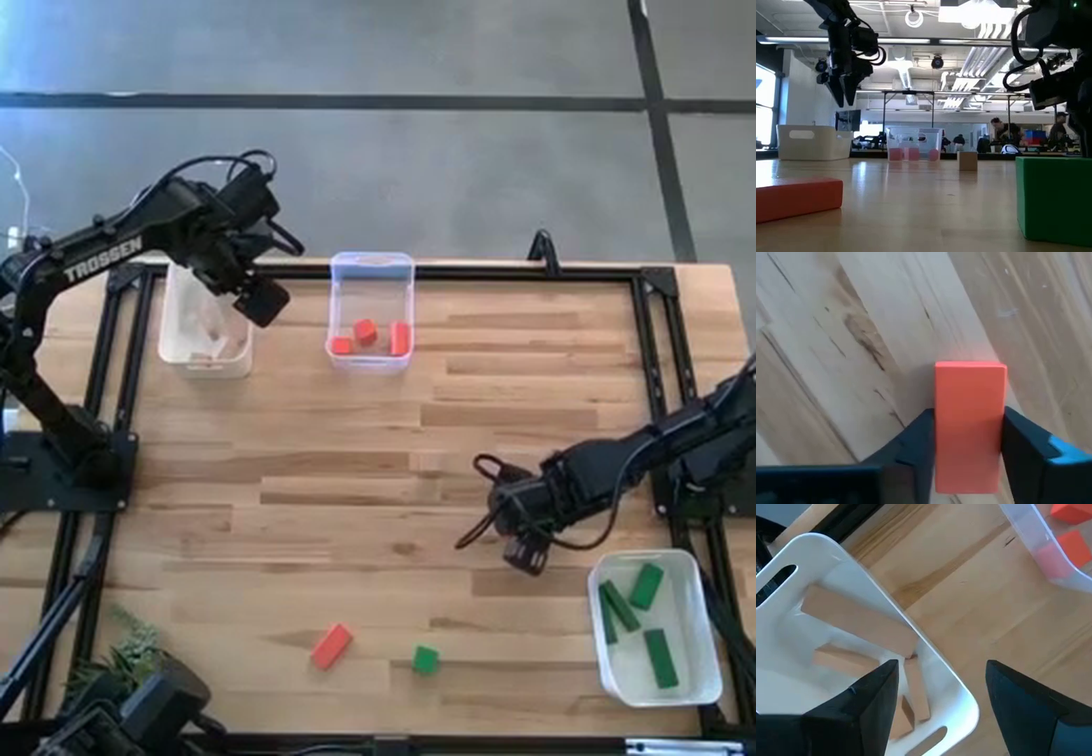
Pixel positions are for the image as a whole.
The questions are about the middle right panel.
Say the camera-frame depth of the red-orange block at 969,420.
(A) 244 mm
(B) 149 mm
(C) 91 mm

C

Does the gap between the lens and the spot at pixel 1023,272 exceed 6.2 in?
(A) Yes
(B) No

B

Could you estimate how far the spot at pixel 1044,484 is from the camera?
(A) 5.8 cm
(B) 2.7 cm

A

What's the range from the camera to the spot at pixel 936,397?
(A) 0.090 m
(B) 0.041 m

A

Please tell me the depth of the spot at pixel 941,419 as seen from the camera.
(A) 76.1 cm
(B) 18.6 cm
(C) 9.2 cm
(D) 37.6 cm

C

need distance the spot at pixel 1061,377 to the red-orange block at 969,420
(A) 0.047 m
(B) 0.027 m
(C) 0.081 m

A

